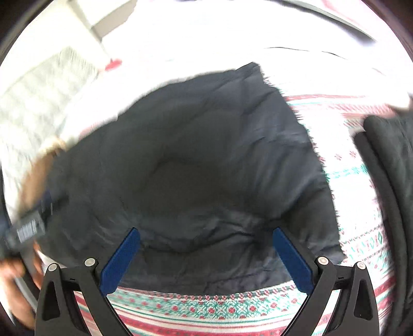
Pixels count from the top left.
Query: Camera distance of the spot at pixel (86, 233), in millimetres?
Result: Looks like 194 mm.
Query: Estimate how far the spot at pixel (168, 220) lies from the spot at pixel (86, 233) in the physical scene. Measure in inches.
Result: I get 6.7 in.
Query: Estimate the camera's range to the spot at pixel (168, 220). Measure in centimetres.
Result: About 14.7 cm.
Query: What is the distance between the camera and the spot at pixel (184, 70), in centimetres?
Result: Somewhere near 33.7 cm.
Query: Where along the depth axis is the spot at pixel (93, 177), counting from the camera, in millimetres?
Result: It's 238 mm away.
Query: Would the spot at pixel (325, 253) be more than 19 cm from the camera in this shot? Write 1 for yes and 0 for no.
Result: 0
